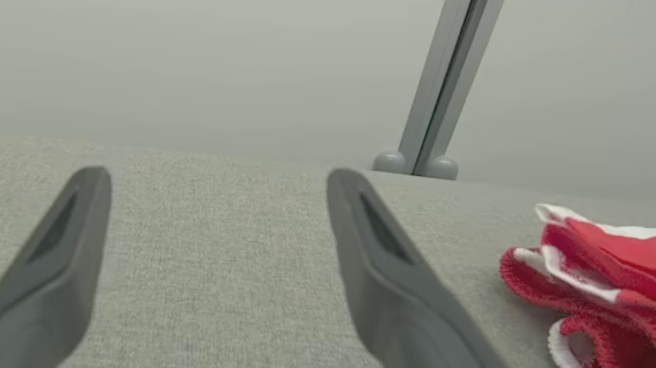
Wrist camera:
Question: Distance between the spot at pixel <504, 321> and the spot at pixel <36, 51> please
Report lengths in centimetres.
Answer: 58.9 centimetres.

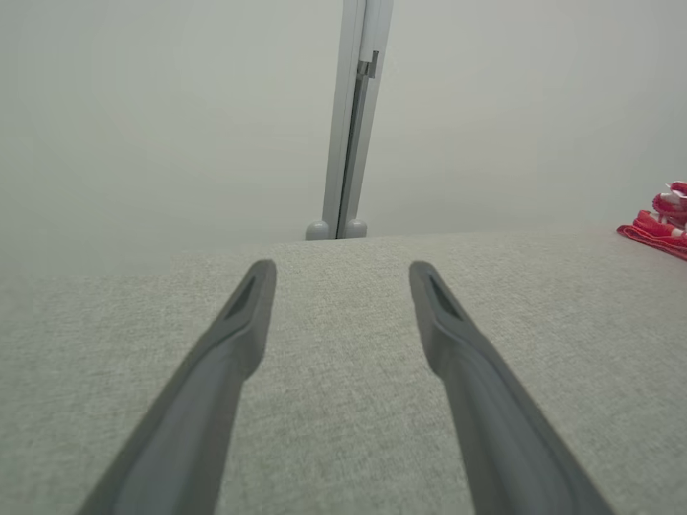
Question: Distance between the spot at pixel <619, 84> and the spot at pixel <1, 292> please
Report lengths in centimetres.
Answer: 91.5 centimetres.

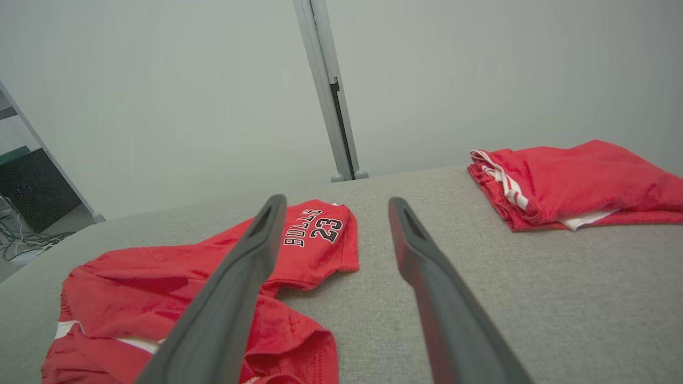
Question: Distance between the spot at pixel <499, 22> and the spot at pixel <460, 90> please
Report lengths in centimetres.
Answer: 14.9 centimetres.

